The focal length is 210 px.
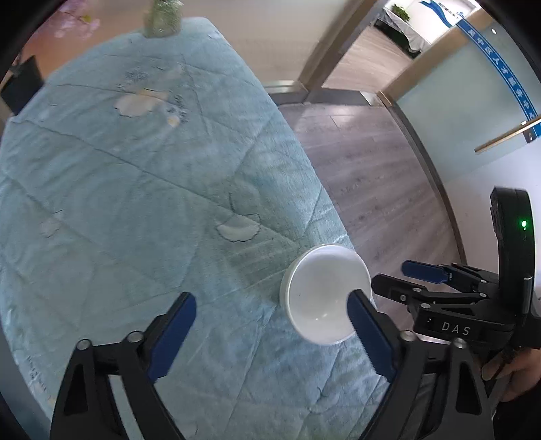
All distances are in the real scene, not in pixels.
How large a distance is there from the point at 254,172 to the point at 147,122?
0.16 metres

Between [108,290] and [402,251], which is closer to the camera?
[108,290]

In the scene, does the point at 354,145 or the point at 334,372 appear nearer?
the point at 334,372

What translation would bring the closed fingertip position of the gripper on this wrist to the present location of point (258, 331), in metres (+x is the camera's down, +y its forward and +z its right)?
(0.069, 0.076, -0.013)

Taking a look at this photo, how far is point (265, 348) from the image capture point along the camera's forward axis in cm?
20.4

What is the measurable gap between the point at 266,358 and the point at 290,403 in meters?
0.08

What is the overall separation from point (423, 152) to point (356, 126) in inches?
29.38

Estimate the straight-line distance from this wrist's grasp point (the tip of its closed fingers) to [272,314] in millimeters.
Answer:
99

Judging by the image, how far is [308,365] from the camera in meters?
0.21

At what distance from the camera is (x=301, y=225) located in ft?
0.80

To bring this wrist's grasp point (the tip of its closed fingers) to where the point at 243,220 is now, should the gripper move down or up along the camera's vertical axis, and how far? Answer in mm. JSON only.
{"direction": "up", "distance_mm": 50}

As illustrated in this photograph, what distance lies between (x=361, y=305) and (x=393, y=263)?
41.29 inches

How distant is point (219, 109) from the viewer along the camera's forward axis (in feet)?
0.79

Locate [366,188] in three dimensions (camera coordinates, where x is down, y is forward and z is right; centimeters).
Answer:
(-23.9, 97.6, 49.4)

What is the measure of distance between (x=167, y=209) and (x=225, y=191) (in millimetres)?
67

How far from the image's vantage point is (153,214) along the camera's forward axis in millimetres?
195

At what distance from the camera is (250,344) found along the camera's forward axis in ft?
0.66

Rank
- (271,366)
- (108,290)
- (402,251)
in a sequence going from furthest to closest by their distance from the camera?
1. (402,251)
2. (271,366)
3. (108,290)

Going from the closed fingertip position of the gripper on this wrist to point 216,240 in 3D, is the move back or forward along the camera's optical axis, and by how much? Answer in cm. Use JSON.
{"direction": "forward", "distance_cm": 8.1}

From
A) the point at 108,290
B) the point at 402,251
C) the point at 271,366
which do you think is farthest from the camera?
the point at 402,251

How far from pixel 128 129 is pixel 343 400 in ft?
1.56

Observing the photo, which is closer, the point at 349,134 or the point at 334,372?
the point at 334,372

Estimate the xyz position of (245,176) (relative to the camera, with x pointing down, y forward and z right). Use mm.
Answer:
(-67, 234, -29)

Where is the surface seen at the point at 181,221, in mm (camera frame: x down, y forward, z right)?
(-14, 204, -93)

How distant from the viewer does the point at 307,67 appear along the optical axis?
78.4cm

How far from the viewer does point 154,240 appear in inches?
7.52

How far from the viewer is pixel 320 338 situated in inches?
7.36
